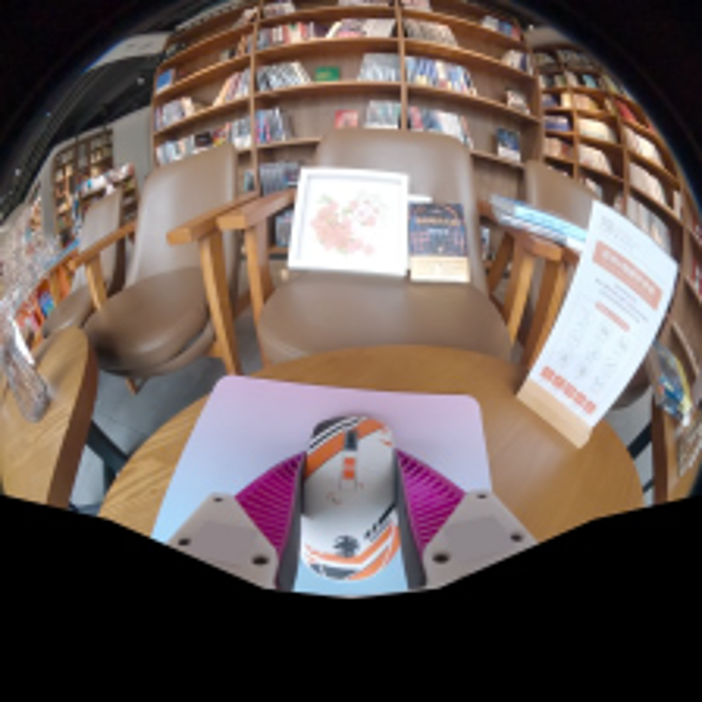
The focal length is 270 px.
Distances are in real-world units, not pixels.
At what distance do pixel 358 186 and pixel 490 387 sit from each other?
60.5 centimetres

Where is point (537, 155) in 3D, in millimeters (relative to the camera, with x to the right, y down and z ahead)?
(1144, -1193, 1018)

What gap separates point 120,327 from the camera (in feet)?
1.667

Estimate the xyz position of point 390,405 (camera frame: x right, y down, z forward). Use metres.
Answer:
(0.036, 0.051, 0.246)

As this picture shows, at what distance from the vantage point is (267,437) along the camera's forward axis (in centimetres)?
21.7

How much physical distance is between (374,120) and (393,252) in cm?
109.8

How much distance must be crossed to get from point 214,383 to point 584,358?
1.095 m

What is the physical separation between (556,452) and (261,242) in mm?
634

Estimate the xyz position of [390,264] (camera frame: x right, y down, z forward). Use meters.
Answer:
(0.096, -0.207, 0.643)

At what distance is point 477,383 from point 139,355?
61.5 centimetres

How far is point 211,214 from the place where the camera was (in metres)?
0.465

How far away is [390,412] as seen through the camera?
24.0 centimetres

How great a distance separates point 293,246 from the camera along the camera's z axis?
626 millimetres

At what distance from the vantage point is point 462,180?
60.2 cm

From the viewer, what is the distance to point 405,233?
629mm

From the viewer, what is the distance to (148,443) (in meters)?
0.199

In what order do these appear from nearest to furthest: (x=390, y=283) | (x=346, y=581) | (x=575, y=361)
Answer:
(x=346, y=581), (x=575, y=361), (x=390, y=283)

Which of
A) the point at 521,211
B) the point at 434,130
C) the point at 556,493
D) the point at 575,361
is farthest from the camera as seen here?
the point at 434,130

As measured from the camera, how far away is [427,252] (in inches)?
24.49

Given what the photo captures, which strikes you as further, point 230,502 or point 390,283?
point 390,283

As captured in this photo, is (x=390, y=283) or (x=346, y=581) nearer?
(x=346, y=581)

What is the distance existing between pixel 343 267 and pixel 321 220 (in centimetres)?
14.0

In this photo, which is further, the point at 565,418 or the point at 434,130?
the point at 434,130
